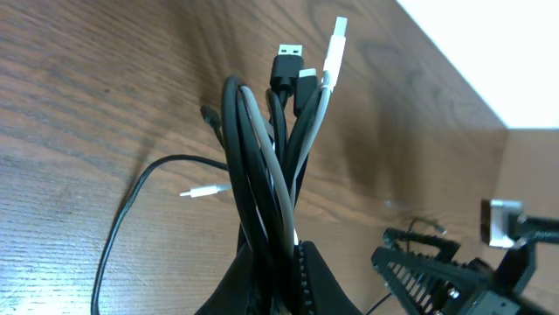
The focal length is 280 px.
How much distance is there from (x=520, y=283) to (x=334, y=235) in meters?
0.215

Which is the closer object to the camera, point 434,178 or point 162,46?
point 162,46

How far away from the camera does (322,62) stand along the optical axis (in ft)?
1.174

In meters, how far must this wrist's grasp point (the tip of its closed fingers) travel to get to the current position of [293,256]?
0.017

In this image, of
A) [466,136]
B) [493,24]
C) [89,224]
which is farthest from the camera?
[466,136]

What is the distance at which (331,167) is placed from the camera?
1.275ft

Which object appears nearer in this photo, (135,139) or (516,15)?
(135,139)

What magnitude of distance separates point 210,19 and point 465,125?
61.7 cm

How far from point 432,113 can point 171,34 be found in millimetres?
491

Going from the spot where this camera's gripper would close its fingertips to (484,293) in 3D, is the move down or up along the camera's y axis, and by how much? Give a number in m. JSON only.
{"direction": "down", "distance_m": 0.064}

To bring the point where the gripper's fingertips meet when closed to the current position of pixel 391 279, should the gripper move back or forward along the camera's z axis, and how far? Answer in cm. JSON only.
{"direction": "forward", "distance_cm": 14.1}

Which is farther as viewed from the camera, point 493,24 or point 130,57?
point 493,24

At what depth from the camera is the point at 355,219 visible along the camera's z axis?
432 millimetres

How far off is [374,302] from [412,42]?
0.451 meters

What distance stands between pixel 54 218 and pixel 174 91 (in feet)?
0.444

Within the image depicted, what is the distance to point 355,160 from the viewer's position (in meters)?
0.419

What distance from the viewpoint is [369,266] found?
18.53 inches

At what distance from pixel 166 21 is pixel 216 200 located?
17.1 centimetres

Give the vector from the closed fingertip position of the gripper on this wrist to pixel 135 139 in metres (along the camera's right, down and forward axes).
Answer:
(-0.122, -0.049, 0.143)

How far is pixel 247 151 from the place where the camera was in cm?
8.6

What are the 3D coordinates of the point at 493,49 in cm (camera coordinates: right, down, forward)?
(37.1, -19.0, 49.3)

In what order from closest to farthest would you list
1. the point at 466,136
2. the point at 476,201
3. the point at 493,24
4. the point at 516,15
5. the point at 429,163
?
the point at 516,15 < the point at 493,24 < the point at 429,163 < the point at 466,136 < the point at 476,201

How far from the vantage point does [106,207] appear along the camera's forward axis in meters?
0.231

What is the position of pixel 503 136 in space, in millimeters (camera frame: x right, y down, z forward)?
(643, -60, 814)

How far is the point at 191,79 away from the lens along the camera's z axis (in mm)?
262

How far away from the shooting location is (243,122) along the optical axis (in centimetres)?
8.8

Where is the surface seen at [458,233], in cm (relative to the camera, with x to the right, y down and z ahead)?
(42.9, 18.3, 68.3)
